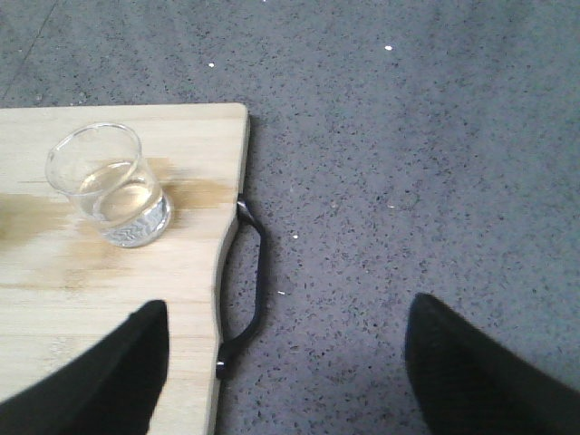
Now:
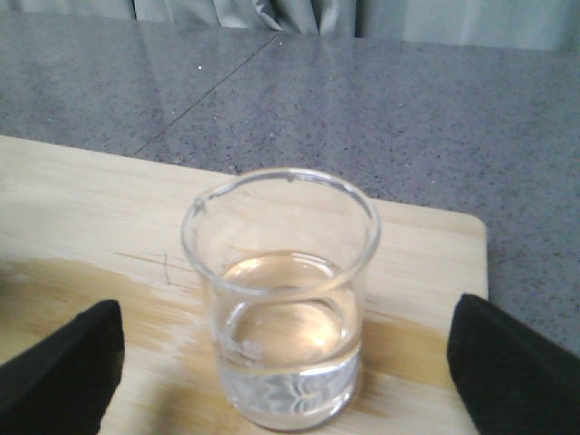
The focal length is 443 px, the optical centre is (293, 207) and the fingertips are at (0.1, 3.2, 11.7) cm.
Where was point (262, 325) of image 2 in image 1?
[114, 203]
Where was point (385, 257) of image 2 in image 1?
[186, 145]
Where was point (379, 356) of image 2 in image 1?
[182, 201]
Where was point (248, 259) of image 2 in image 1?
[88, 176]
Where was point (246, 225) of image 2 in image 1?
[80, 159]
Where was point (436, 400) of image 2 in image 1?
[209, 213]
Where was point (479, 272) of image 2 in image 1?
[240, 141]
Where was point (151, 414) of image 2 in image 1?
[69, 258]
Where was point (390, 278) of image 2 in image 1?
[189, 157]
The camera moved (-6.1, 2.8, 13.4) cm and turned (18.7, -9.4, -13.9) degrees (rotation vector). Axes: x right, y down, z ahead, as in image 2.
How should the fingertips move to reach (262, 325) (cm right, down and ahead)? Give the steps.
Same point in image 1: (114, 203)
Lens distortion: small
With the camera's turn undone = (114, 203) rotated by (-18.7, 9.4, 13.9) degrees = (178, 313)
Disparity in x = 178 - 262 = -84 px
Pixels from centre = 178 - 293 = -115 px
Depth = (focal length * move right - pixels from centre * move ahead) / disparity = (443 * (-6.1) - (-115) * 13.4) / (-84) = (-2702.3 - (-1541)) / (-84) = -1161.3 / (-84) = 13.8 cm
Right of the camera = (x - centre x) * depth / focal length = (262 - 293) * 13.8 / 443 = -1.0 cm
Down from the camera = (y - centre y) * depth / focal length = (325 - 207) * 13.8 / 443 = 3.7 cm
From the fingertips = (right, down, depth) - fingertips = (-1.0, 3.7, 13.8) - (0.1, 3.2, 11.7) = (-1.1, 0.5, 2.1) cm
Would closing now pinch that exact spot? no
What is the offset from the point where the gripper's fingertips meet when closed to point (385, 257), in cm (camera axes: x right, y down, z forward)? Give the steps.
Same point in image 1: (186, 145)
Lens distortion: small
With the camera's turn undone = (186, 145) rotated by (-18.7, 9.4, 13.9) degrees = (261, 275)
Disparity in x = 261 - 385 = -124 px
Pixels from centre = 261 - 293 = -32 px
Depth = (focal length * move right - pixels from centre * move ahead) / disparity = (443 * (-6.1) - (-32) * 13.4) / (-124) = (-2702.3 - (-428.8)) / (-124) = -2273.5 / (-124) = 18.3 cm
Right of the camera = (x - centre x) * depth / focal length = (385 - 293) * 18.3 / 443 = 3.8 cm
Down from the camera = (y - centre y) * depth / focal length = (257 - 207) * 18.3 / 443 = 2.1 cm
From the fingertips = (right, down, depth) - fingertips = (3.8, 2.1, 18.3) - (0.1, 3.2, 11.7) = (3.7, -1.1, 6.6) cm
Would closing now pinch that exact spot? no
